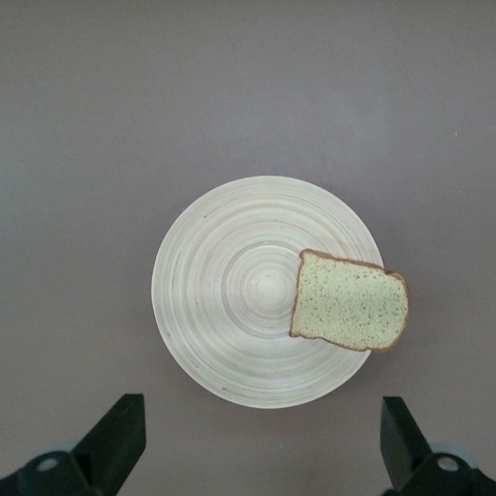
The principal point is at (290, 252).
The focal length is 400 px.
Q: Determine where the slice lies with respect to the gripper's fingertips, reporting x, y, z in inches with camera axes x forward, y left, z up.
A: [13.1, -3.3, 0.0]
